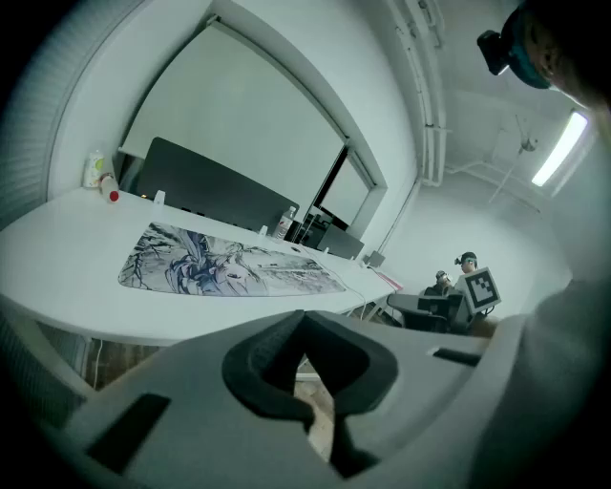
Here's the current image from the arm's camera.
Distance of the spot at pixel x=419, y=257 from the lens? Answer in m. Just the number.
2.33

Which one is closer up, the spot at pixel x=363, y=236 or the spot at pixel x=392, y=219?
spot at pixel x=363, y=236

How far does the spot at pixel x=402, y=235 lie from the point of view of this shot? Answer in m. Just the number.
2.57

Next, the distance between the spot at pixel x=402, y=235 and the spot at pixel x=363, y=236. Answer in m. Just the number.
1.43

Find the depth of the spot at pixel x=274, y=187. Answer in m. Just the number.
0.93

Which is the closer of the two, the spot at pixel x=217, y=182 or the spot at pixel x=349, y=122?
spot at pixel x=217, y=182

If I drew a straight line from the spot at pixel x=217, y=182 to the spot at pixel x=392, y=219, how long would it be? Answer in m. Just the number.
2.67

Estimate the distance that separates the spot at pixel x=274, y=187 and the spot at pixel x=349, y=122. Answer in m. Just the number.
0.80

